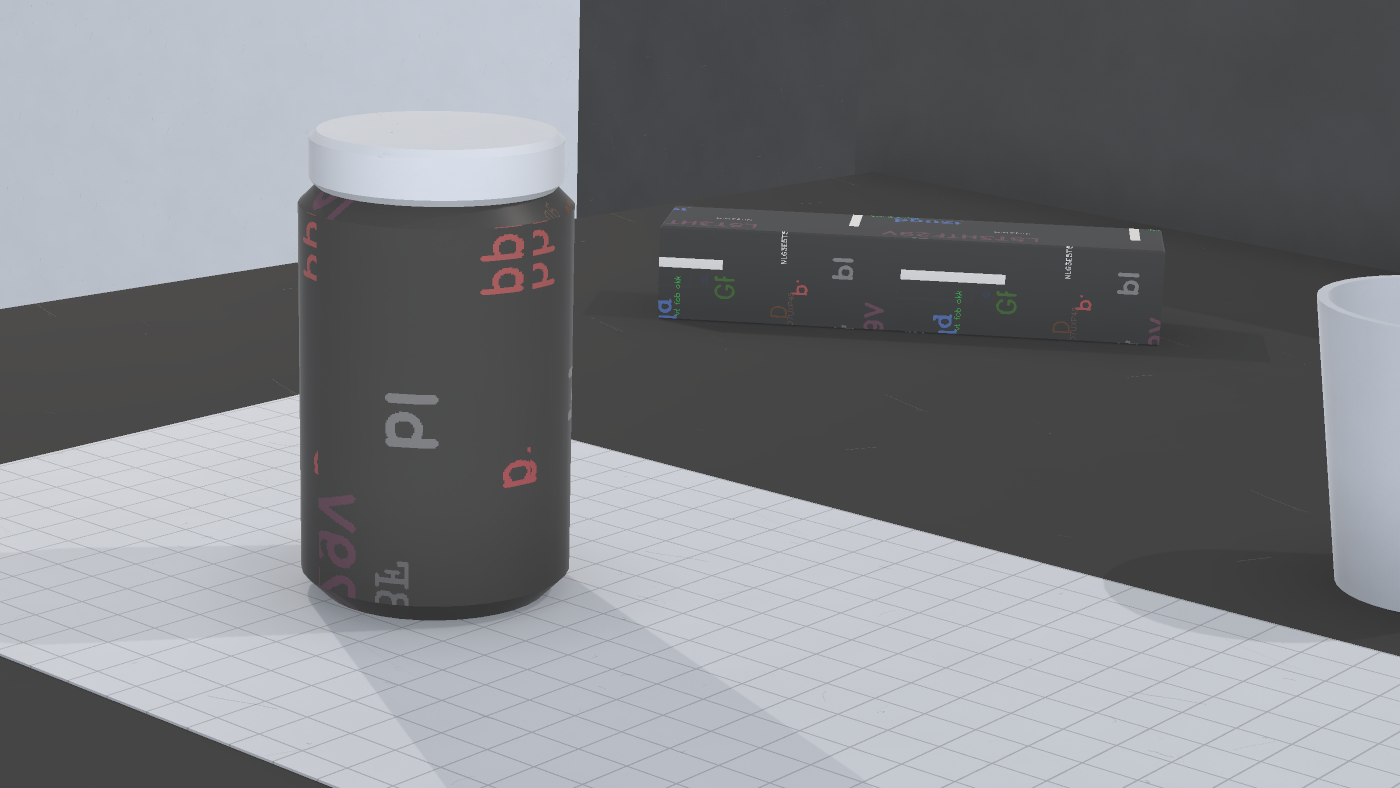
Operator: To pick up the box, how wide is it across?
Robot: Approximately 4.8 cm.
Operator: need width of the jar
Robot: Approximately 7.3 cm.
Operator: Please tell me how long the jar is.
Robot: Approximately 13.9 cm.
